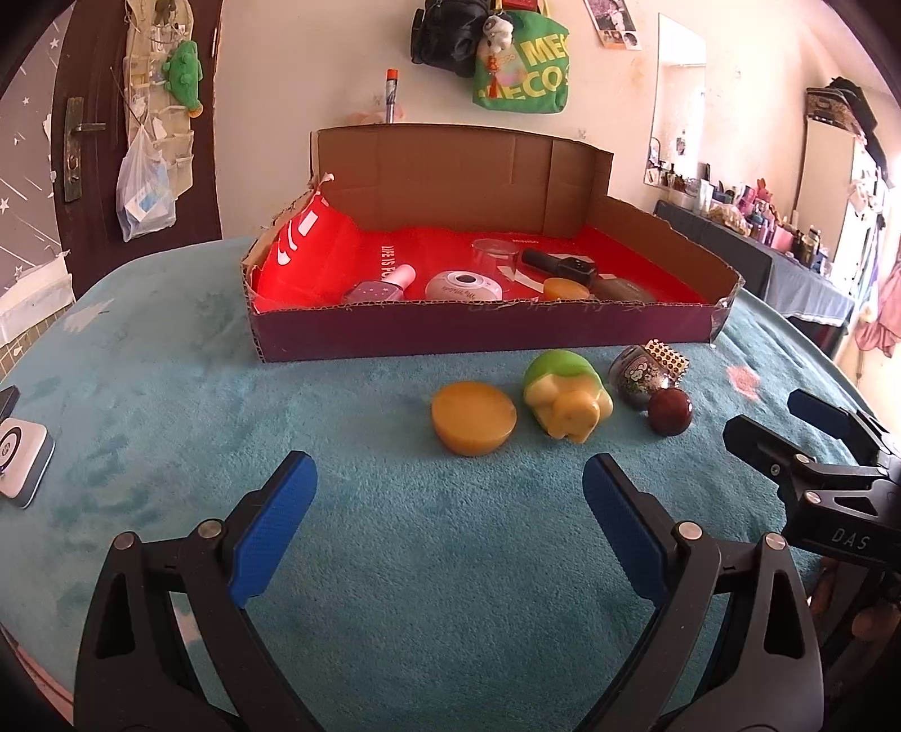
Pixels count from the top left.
In this shot, the vertical image direction of the glittery capsule with respect to the red liner is down.
The photo shows the round yellow puck, relative to the dark red ball, on the left.
The red liner sits, compared with the dark red ball, to the left in the photo.
Toward the round yellow puck, the red liner must move in the image in this vertical direction: down.
